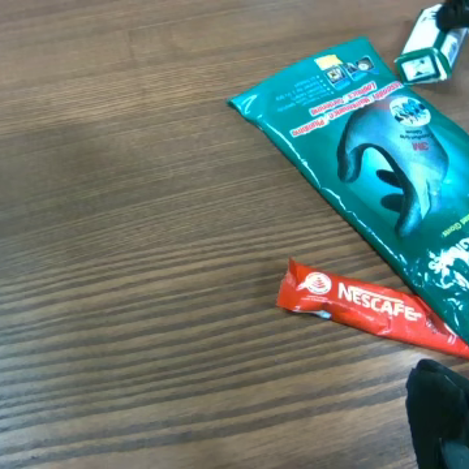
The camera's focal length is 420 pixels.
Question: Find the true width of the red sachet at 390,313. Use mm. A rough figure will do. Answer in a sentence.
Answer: The real width of the red sachet at 390,313 is roughly 28 mm.

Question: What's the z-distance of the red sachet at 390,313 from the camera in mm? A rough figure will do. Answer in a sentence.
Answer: As far as I can tell, the red sachet at 390,313 is 244 mm from the camera.

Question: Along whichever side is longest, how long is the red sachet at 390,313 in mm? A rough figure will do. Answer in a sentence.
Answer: From one end to the other, the red sachet at 390,313 is roughly 102 mm.

